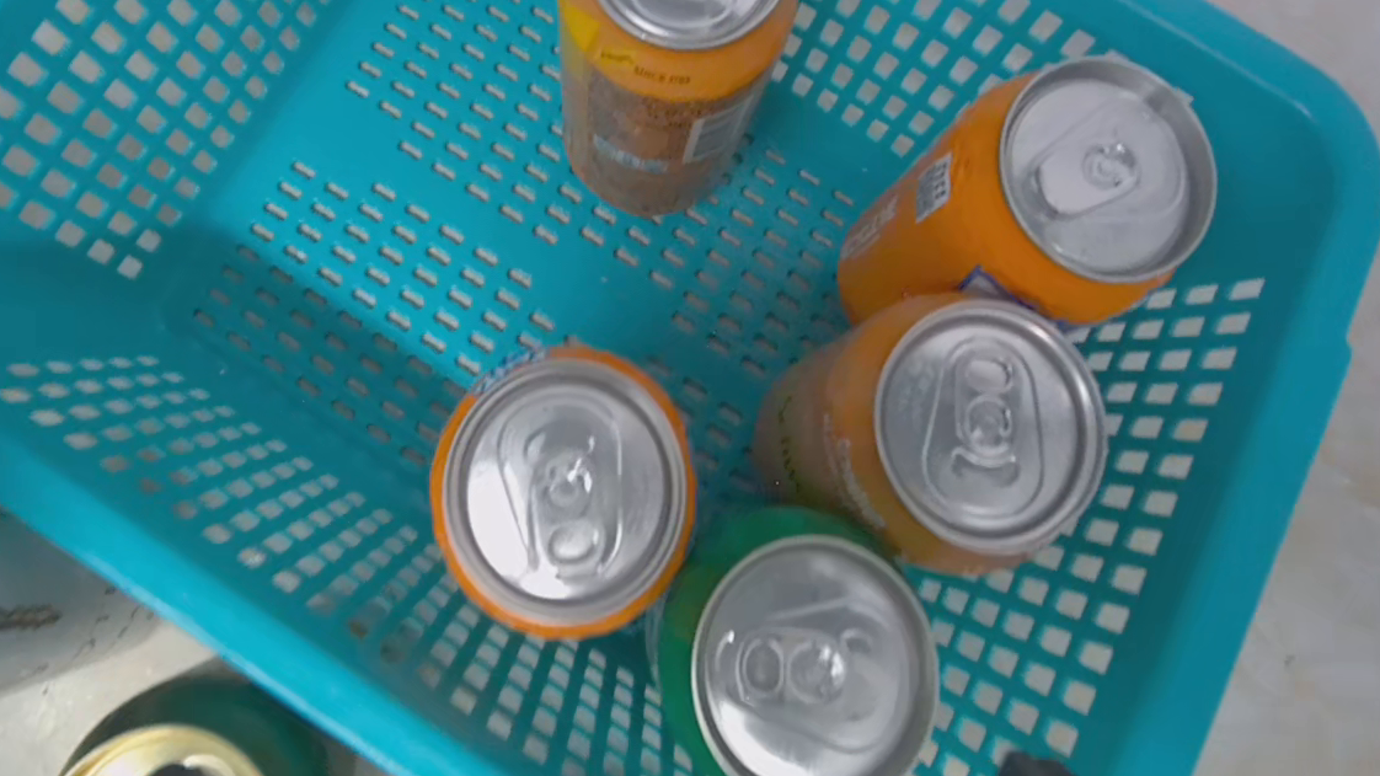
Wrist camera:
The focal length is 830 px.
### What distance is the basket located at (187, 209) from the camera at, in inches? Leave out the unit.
11.4

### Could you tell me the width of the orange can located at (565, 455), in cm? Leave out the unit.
5.8

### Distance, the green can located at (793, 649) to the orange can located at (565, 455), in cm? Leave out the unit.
6.4

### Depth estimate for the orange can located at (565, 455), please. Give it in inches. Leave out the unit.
7.4

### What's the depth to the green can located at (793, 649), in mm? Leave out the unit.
182

